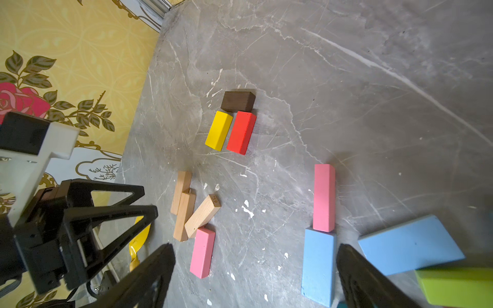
Q: what correction lines the end effector up with the green block at (452, 287)? horizontal and vertical
1) 0.132 meters right and 0.036 meters up
2) 0.132 meters left and 0.036 meters down
3) 0.132 meters left and 0.036 meters up
4) 0.132 meters right and 0.036 meters down
A: 4
Q: How far forward along the gripper's pointing direction does the yellow block at (219, 127) sit relative to the gripper's fingertips?
1) 0.102 meters
2) 0.997 meters
3) 0.219 meters
4) 0.467 meters
A: 3
Q: Would moving the gripper 0.06 meters in its pointing direction leave it still before the light blue block at (415, 245)?
1) No
2) Yes
A: 1
Q: Where does the light blue block at (415, 245) sit laterally compared with the fingertips?
1) 0.128 meters left
2) 0.128 meters right
A: 2
Q: Tell me the gap between the fingertips and the pink block at (324, 191).
1) 0.055 meters
2) 0.029 meters
3) 0.197 meters
4) 0.104 meters
A: 4
